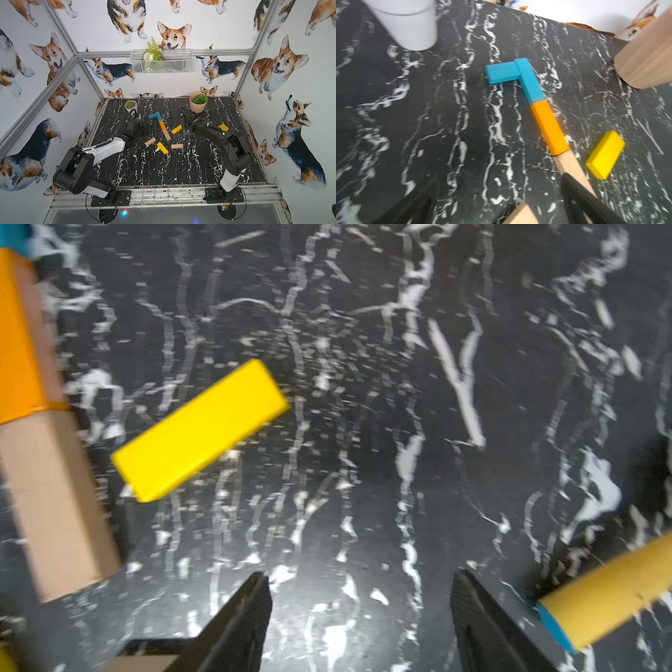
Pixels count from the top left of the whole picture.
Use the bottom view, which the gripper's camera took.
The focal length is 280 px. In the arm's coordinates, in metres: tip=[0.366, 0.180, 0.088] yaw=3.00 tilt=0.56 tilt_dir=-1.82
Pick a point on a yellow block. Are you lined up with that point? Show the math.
Yellow block: at (199, 431)
Where the gripper would land: (356, 526)
Offset right in the picture ≈ -0.086 m
Offset up in the picture ≈ 0.051 m
Picture right, in the arm's axes = (cos(yaw), sin(yaw)) = (cos(3.00), sin(3.00)) = (-0.990, 0.141)
Picture up, in the arm's axes = (-sin(yaw), cos(yaw)) = (-0.141, -0.990)
Move = offset right · picture right + offset up · picture up = -0.086 · (-0.990, 0.141) + 0.051 · (-0.141, -0.990) = (0.078, -0.063) m
New position = tip + move = (0.366, 0.180) + (0.078, -0.063) = (0.444, 0.117) m
Distance to move = √(0.078² + (-0.063)²) = 0.100 m
Lined up (within 0.02 m)? 0.100 ≥ 0.02, so no
